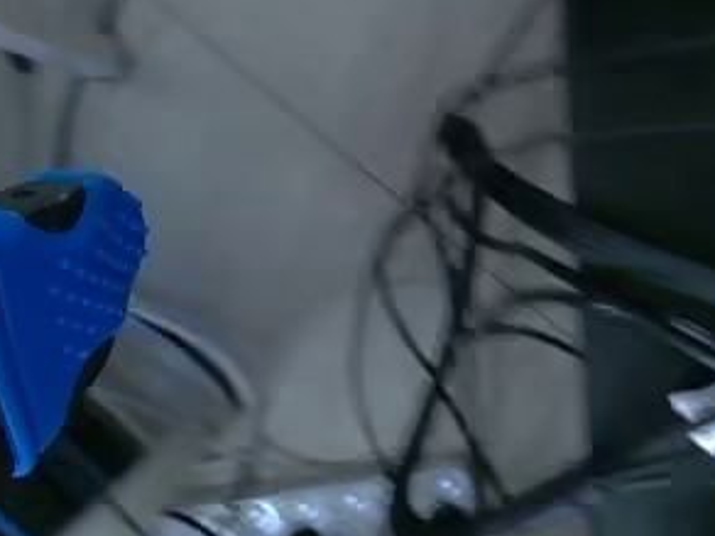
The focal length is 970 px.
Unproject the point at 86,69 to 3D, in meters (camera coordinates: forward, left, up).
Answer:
(0.817, 0.226, 0.167)

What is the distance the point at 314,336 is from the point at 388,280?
8.6cm

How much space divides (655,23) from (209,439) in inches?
24.63

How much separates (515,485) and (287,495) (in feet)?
0.658

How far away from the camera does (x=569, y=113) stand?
0.375 meters

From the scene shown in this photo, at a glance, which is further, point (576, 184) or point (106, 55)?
point (106, 55)

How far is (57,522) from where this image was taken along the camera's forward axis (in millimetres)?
751

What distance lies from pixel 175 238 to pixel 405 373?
23.8 centimetres

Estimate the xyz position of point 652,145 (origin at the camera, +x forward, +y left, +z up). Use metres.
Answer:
(0.372, -0.117, 0.048)

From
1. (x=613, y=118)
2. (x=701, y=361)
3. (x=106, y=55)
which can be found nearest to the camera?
(x=701, y=361)

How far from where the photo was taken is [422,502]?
33.95 inches

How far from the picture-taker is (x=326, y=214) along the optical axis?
0.867 metres

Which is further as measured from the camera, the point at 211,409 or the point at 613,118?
the point at 211,409

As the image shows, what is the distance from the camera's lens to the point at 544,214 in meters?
0.380

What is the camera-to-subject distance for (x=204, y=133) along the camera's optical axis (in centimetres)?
86.7

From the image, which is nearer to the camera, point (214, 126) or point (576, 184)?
point (576, 184)

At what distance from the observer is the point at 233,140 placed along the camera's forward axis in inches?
34.08

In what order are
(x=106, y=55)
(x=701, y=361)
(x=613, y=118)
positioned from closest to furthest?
(x=701, y=361), (x=613, y=118), (x=106, y=55)

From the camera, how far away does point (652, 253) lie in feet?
1.168

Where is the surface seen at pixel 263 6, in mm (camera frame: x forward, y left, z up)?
(851, 84, 234)

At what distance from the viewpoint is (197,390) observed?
0.884 meters

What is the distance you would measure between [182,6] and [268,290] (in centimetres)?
26.5

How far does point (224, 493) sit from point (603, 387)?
22.12 inches
